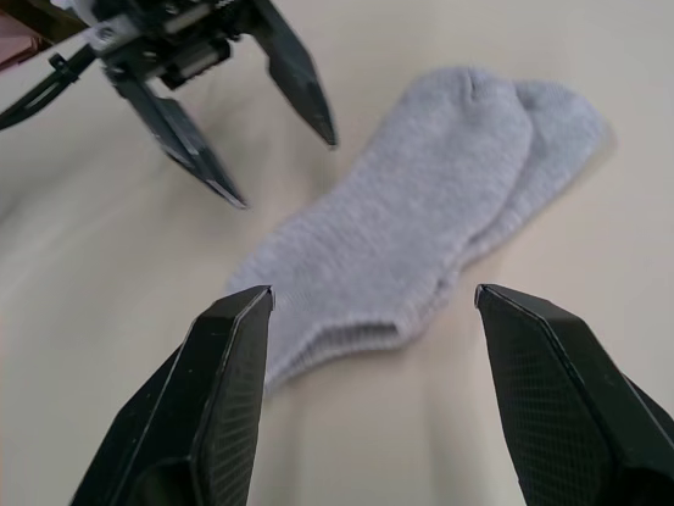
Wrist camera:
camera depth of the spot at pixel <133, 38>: 0.18 m
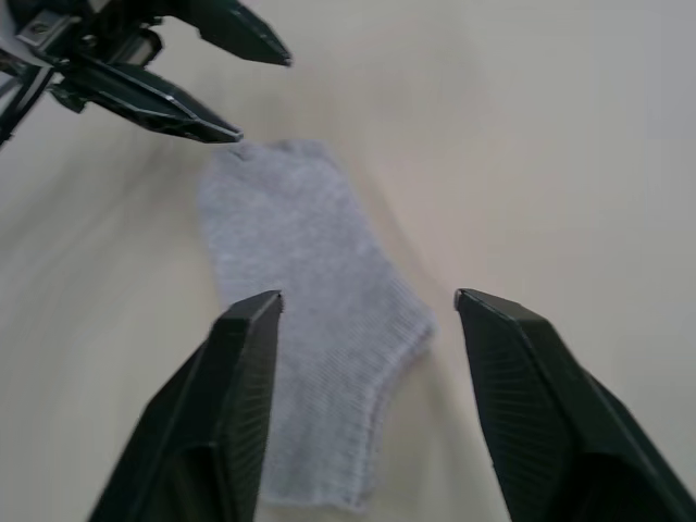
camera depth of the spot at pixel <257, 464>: 0.07 m
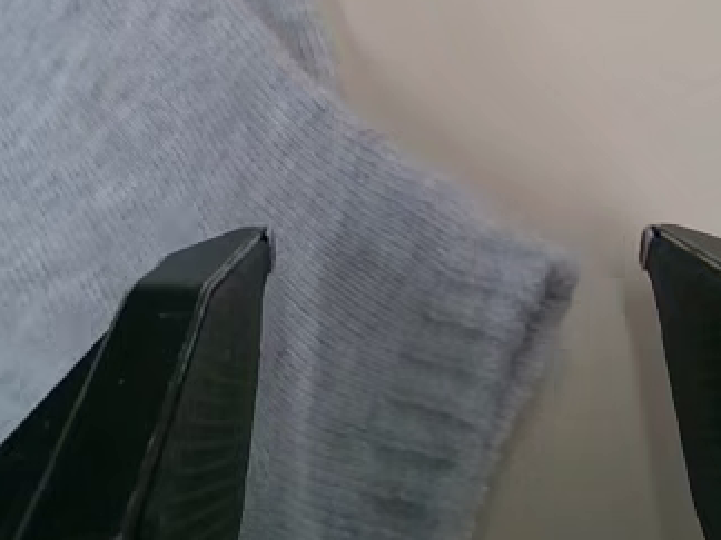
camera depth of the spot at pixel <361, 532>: 0.09 m
